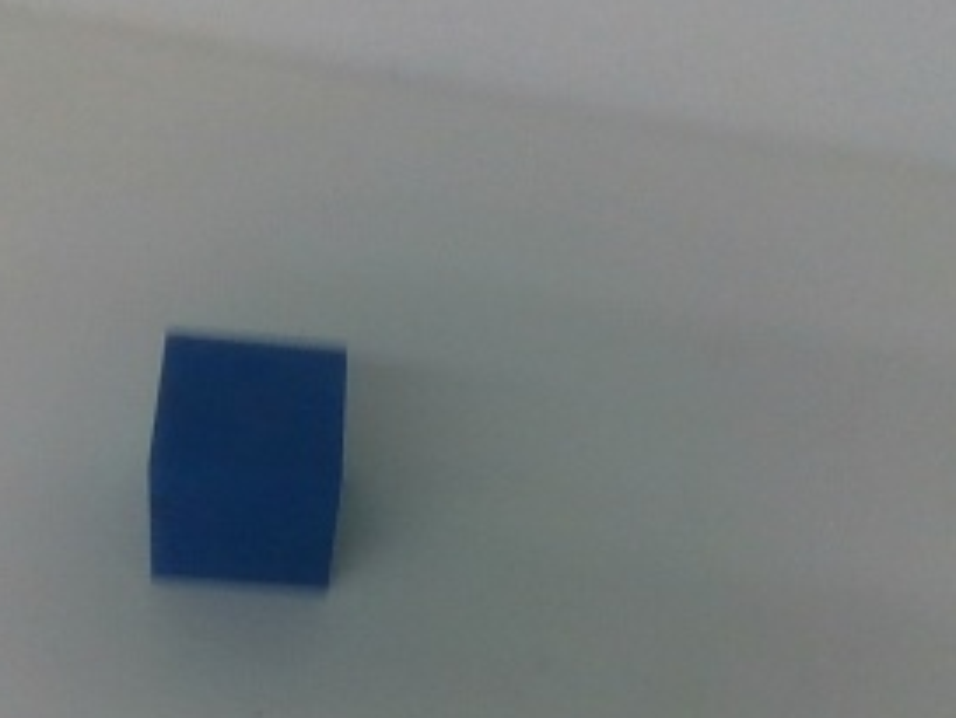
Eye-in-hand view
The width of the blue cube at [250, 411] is 48 mm.
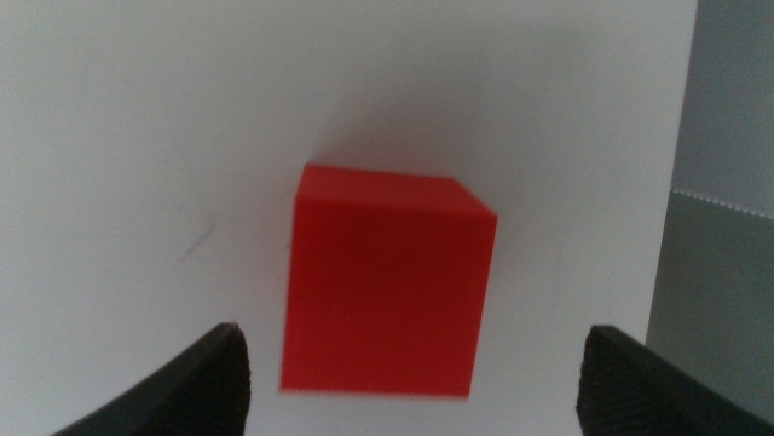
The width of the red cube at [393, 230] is 48 mm.
